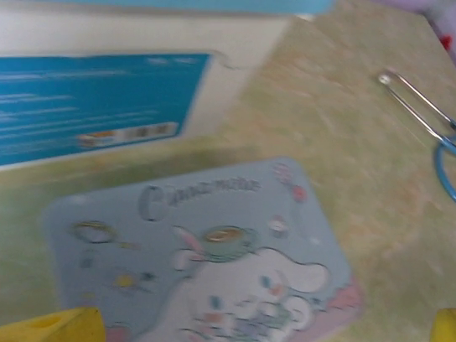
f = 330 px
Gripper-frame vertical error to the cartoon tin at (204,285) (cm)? The TCP, moving up or down in the gripper's own frame to center on the cartoon tin at (204,285), needs to go 6.2 cm down.
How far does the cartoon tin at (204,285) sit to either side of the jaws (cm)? To be in line with the cartoon tin at (204,285), the fingertips should slide 3.6 cm to the left.
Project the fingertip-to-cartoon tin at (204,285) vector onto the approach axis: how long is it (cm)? In the pointing direction, the distance still to close between the jaws and the cartoon tin at (204,285) is 7.2 cm.
